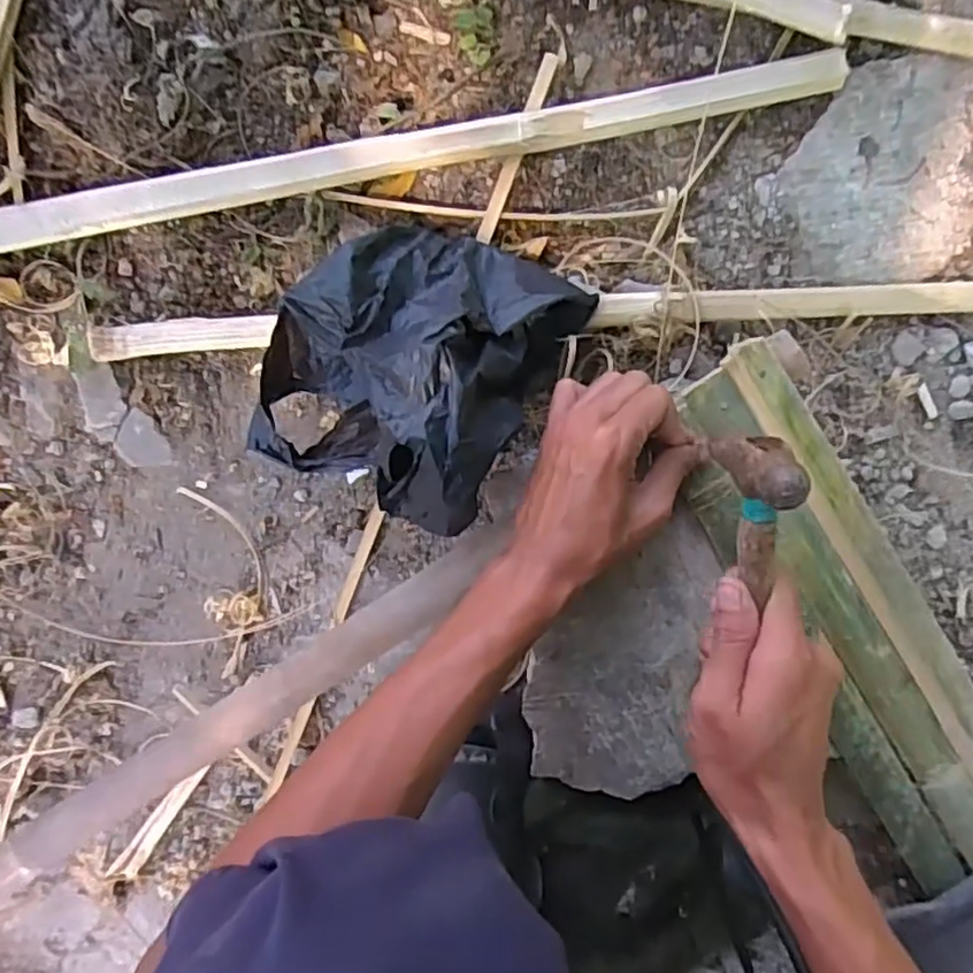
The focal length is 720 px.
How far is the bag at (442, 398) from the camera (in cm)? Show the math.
Edge pixels: (505, 252), (383, 511)
Real span ~ 18.7 cm
Span in the image = sqrt((505 - 383)**2 + (511 - 252)**2) = 286 px
Depth = focal length * real span / span in the image = 720 * 18.7 / 286 = 47.1 cm
